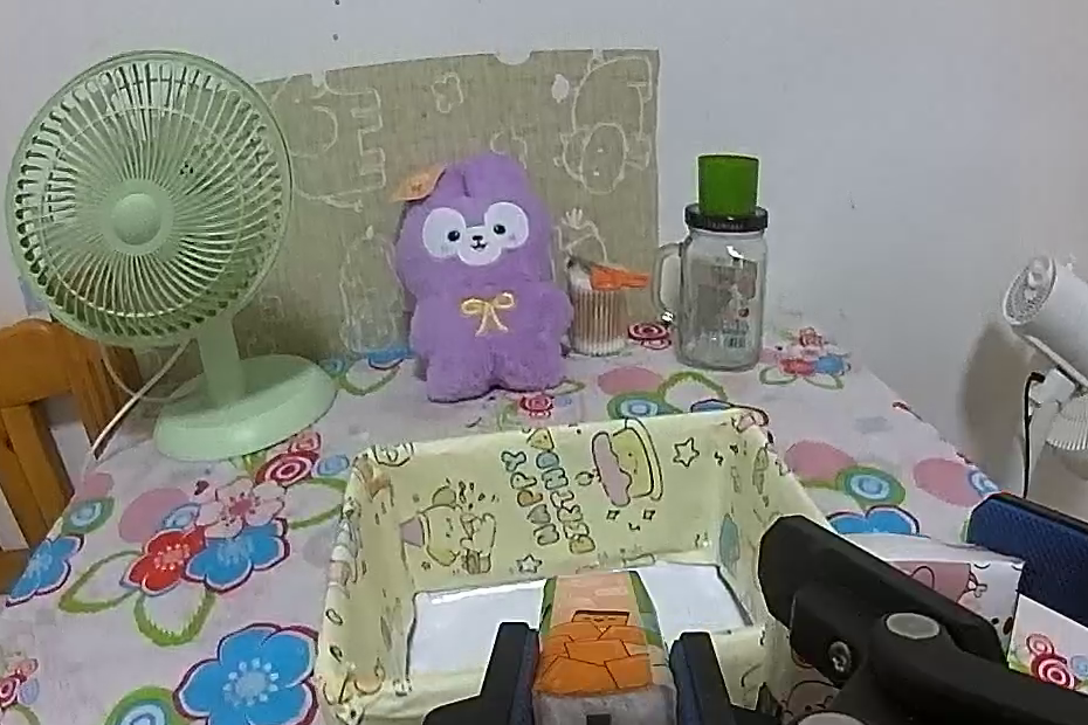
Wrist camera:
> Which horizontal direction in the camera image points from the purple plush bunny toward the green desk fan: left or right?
left
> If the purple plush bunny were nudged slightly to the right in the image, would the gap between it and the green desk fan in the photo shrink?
no
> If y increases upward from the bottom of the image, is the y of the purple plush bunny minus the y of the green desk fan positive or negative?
negative
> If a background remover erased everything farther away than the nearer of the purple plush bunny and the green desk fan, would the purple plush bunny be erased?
yes
